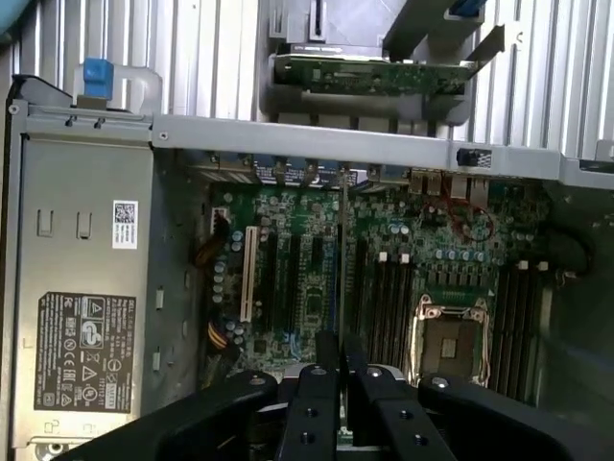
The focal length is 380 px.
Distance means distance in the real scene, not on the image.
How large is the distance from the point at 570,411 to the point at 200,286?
0.354m

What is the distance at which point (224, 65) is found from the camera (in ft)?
1.175

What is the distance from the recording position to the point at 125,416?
20.5 centimetres

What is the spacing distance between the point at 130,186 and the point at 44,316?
0.270 feet

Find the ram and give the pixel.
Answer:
(343,279)

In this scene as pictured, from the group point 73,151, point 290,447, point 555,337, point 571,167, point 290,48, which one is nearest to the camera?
point 290,447

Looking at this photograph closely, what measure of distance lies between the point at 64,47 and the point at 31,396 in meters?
0.310

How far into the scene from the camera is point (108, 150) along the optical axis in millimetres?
196

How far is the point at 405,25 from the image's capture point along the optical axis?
0.314 m

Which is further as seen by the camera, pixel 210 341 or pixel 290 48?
pixel 210 341

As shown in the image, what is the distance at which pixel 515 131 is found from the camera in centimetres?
38.4

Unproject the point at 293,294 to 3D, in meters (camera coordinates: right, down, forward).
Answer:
(-0.012, 0.055, 0.349)

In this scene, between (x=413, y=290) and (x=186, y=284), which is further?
(x=413, y=290)

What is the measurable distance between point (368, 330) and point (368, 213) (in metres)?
0.112

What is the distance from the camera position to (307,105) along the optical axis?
365mm

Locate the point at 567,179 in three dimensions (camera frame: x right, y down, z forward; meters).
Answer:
(0.159, -0.034, 0.227)

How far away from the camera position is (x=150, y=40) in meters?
0.352

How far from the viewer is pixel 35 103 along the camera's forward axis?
0.656 ft
